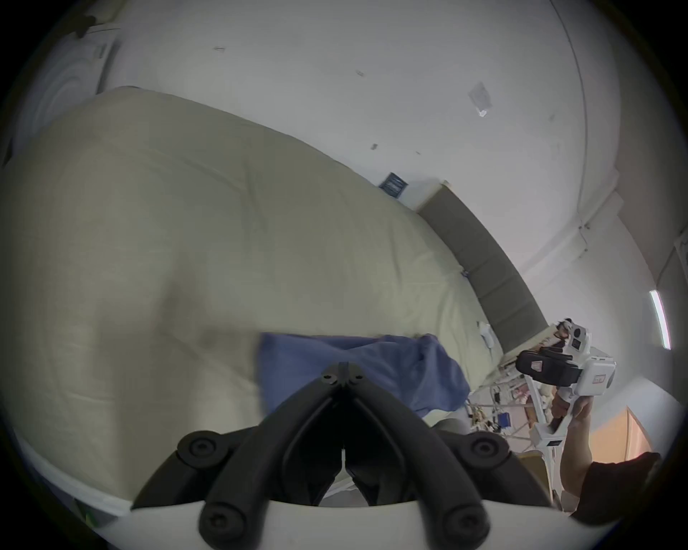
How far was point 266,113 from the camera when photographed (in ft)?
2.361

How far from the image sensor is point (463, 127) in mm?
965

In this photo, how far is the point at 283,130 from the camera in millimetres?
821

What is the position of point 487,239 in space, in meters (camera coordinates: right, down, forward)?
(0.827, -0.209, 0.978)

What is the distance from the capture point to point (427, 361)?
32.4cm

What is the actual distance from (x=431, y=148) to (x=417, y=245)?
780 mm

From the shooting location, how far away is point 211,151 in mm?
359

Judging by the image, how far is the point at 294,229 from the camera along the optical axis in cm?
38.7

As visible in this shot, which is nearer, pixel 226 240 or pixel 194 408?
pixel 194 408

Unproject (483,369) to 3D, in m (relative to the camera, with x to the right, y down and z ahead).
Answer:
(0.514, 0.348, 0.590)

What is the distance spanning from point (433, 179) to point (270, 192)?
1308 mm

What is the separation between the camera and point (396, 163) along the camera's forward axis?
1.148 metres

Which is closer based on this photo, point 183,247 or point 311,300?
point 183,247

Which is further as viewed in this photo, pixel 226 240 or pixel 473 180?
pixel 473 180

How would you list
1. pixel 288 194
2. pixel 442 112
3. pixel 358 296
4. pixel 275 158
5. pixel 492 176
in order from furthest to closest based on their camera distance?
pixel 492 176
pixel 442 112
pixel 275 158
pixel 288 194
pixel 358 296

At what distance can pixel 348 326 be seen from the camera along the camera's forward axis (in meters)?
0.329

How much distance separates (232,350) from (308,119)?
106.0 cm

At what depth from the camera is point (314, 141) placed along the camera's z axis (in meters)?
0.919

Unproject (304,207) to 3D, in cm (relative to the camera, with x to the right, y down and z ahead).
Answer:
(-9.5, -16.1, 45.8)

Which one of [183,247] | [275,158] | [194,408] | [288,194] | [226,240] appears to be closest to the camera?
[194,408]

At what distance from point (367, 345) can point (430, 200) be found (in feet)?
4.414

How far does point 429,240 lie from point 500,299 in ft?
1.655

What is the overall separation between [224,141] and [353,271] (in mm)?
499
